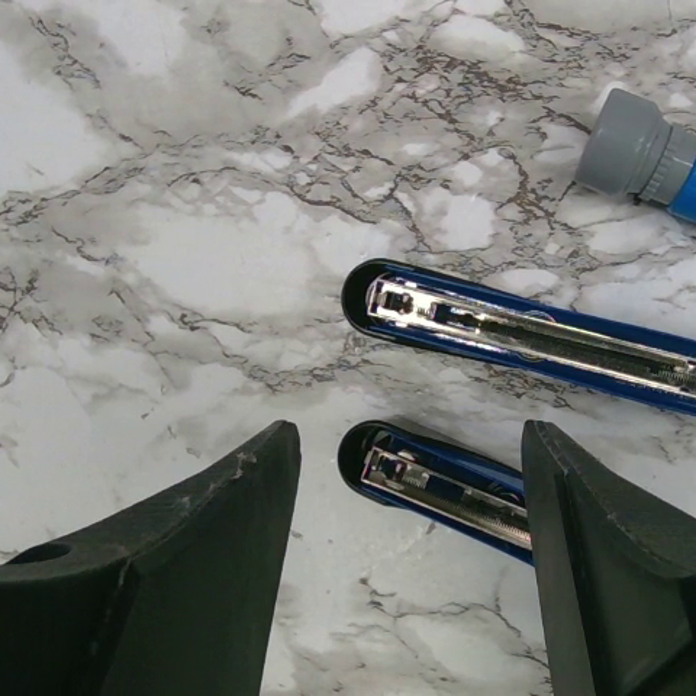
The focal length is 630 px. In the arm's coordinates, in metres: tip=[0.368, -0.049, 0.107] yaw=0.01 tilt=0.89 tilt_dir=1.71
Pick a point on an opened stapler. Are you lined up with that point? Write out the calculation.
Opened stapler: at (577, 348)
Where the gripper would land, going straight down: (458, 406)
Error right in the image ≈ 0.043 m
Error up in the image ≈ 0.021 m
Image right, in the arm's axes = (cos(yaw), sin(yaw)) = (cos(0.01), sin(0.01)) = (1.000, 0.010)
Image up, in the arm's axes = (-sin(yaw), cos(yaw)) = (-0.010, 1.000)
Move = error right × image right + error up × image up = 0.043 × (1.000, 0.010) + 0.021 × (-0.010, 1.000) = (0.043, 0.021) m
Target = tip + move = (0.368, -0.049) + (0.043, 0.021) = (0.411, -0.028) m
Length of the move = √(0.043² + 0.021²) = 0.048 m
Lined up (within 0.02 m)? 0.048 ≥ 0.02, so no
